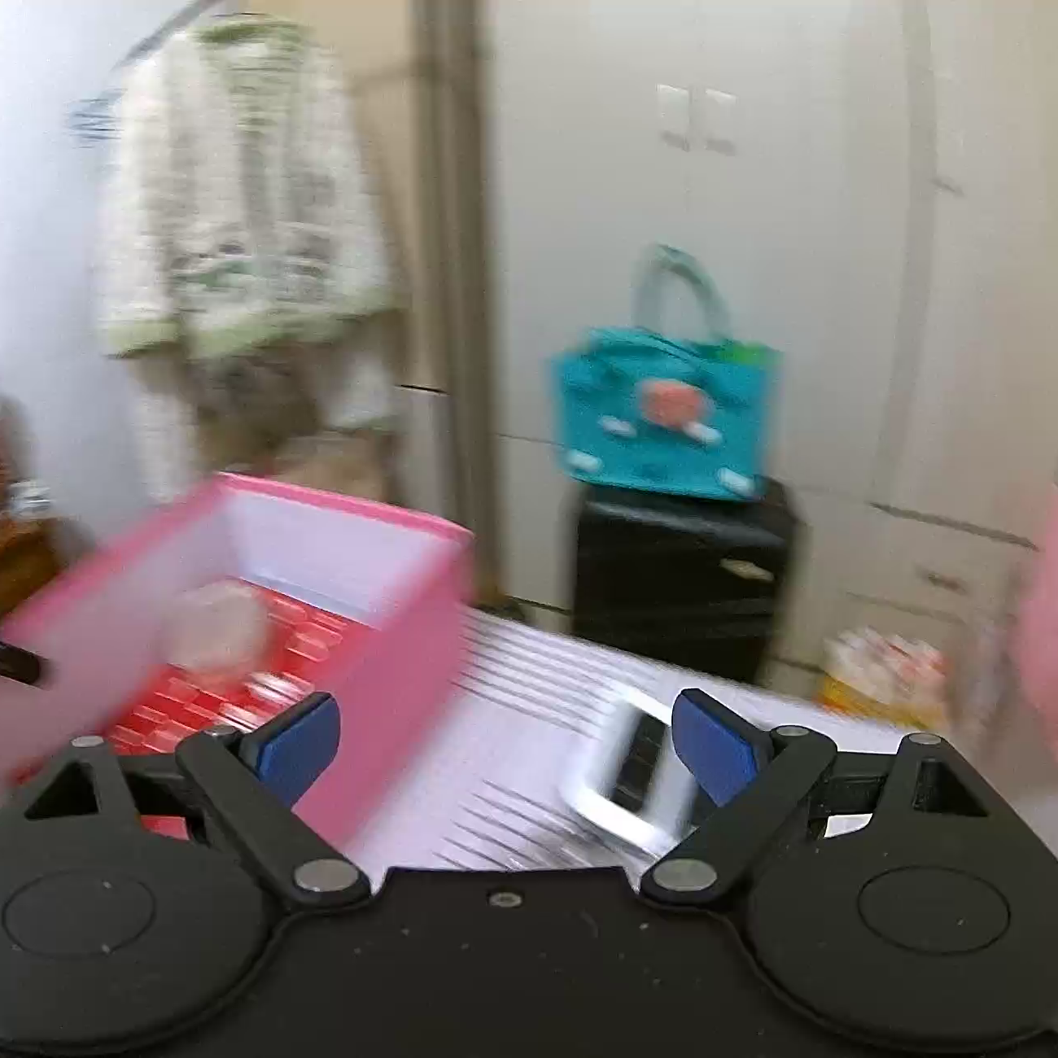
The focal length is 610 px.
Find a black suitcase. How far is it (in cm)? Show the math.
Location: (676, 578)
Edge pixels: (577, 536), (785, 588)
Apparent span = sqrt((785 - 577)^2 + (588 - 536)^2) = 214 px
Real span ≈ 32.0 cm
Distance = focal length * real span / apparent span = 610 * 32.0 / 214 = 91.2 cm
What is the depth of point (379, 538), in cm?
38.1
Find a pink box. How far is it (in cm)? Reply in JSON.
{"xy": [382, 567], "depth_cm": 39.3}
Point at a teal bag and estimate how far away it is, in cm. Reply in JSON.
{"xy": [654, 413], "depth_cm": 77.9}
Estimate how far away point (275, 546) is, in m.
0.429
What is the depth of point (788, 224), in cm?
72.5
